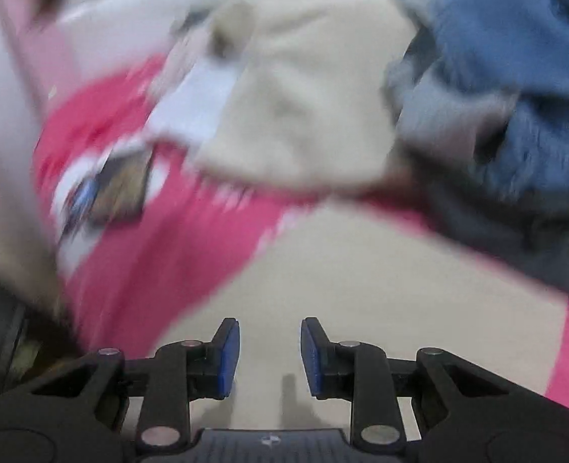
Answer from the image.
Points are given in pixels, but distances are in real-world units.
The distance from pixel (x=97, y=131) to pixel (x=494, y=24) is 582 mm.
The range from the camera to pixel (x=494, y=24) is 247 mm.
Relative to the camera, pixel (x=97, y=131) is deeper than pixel (x=461, y=268) by 315 mm.
